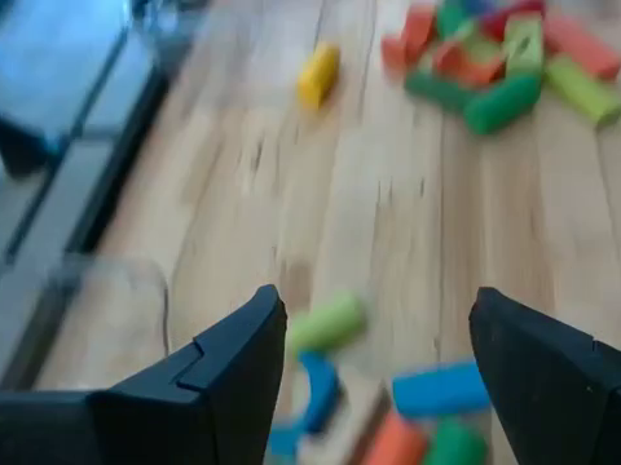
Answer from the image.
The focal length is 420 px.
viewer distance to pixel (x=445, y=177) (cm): 34.8
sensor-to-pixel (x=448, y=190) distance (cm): 34.1
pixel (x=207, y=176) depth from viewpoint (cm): 42.9
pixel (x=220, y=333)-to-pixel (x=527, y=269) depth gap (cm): 21.2
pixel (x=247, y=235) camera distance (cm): 37.7
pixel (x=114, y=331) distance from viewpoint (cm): 36.7
